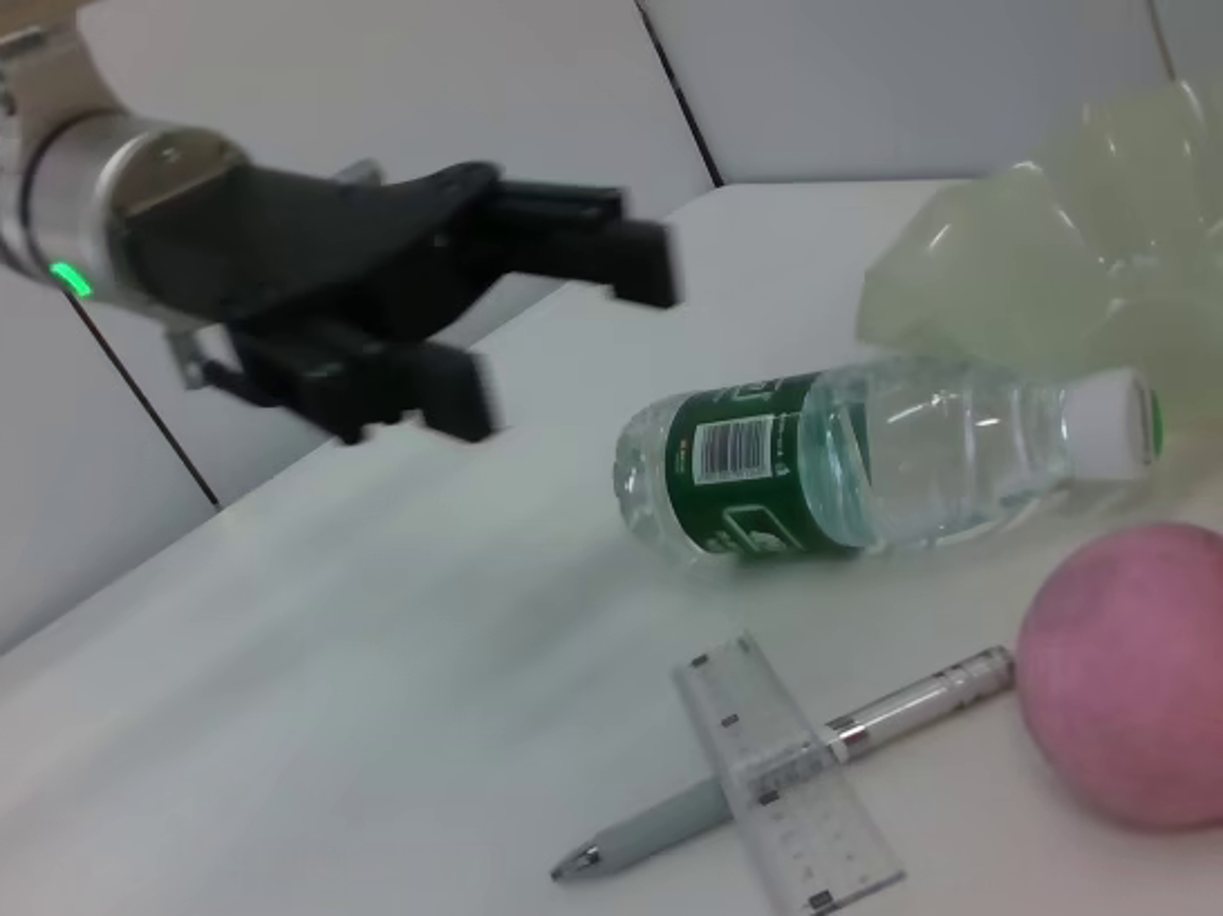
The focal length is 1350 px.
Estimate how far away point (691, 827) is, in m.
0.377
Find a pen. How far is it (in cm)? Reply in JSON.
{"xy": [957, 688], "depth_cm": 36.8}
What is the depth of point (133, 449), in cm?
84.5
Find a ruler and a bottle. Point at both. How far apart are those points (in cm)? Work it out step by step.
Ruler: at (823, 856), depth ≈ 33.8 cm
Bottle: at (917, 449), depth ≈ 41.8 cm
Offset across the image ≈ 11.6 cm
Depth offset = 41.8 - 33.8 = 8.0 cm
Straight-line distance = √(offset across the image² + depth offset²) = √(11.6² + 8.0²) = 14.1 cm
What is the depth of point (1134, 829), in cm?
31.0
